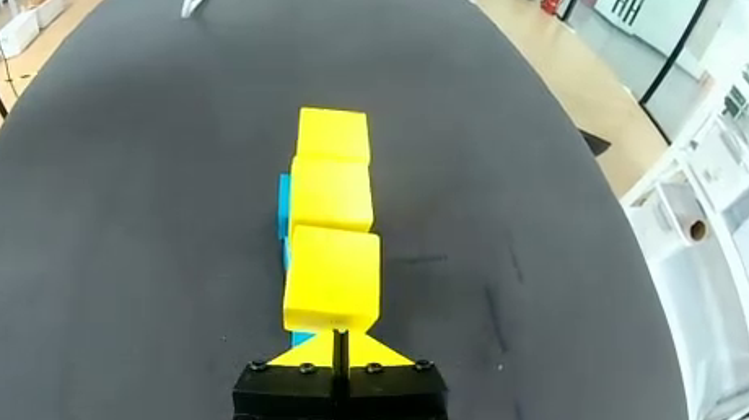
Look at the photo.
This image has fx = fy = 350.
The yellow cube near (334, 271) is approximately 30 mm in width.
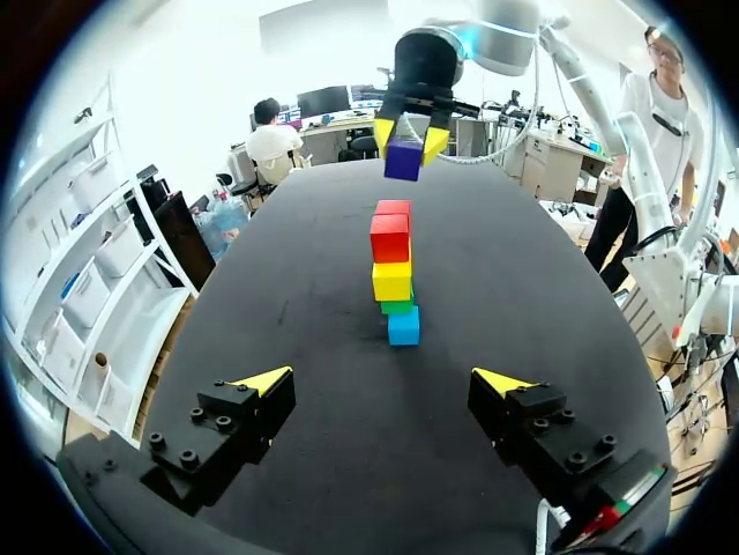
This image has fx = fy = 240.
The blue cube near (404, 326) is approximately 30 mm in width.
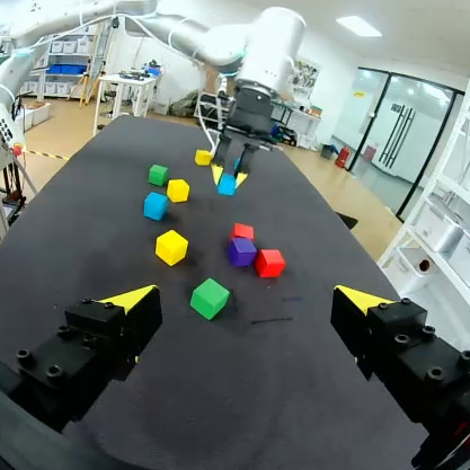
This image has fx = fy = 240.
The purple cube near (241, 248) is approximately 41 mm in width.
